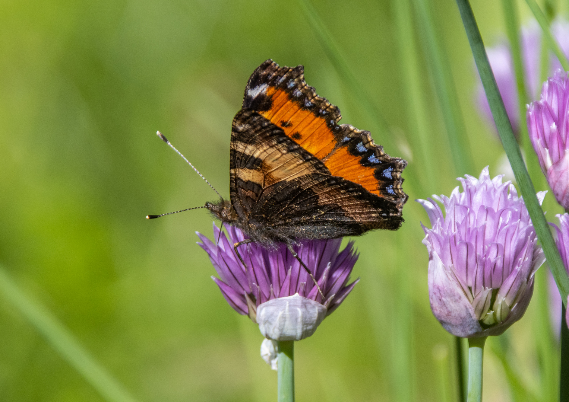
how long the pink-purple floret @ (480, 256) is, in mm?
21mm

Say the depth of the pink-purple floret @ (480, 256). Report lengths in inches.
3.7in

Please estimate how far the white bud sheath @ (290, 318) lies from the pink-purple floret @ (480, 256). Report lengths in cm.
2.6cm

